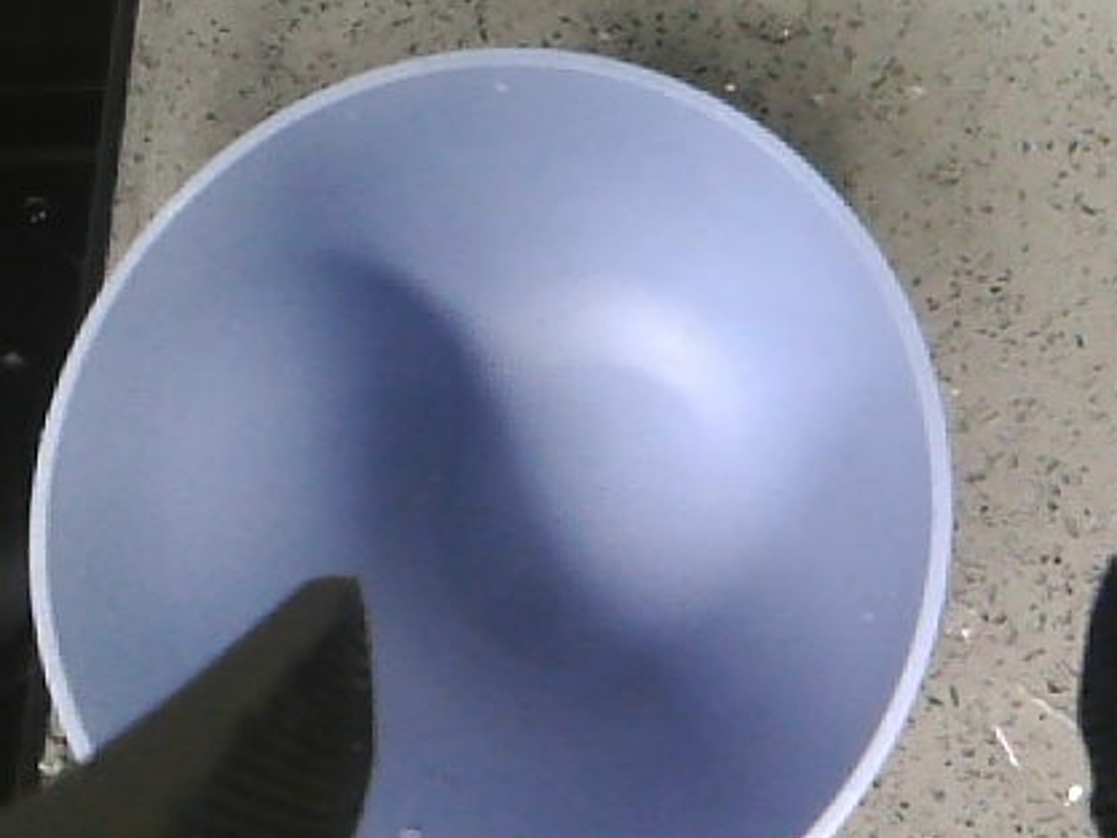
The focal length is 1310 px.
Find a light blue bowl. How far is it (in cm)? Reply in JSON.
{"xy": [504, 336], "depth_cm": 27.9}
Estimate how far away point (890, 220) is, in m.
0.287
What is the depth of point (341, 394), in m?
0.274
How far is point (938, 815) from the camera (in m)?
0.259
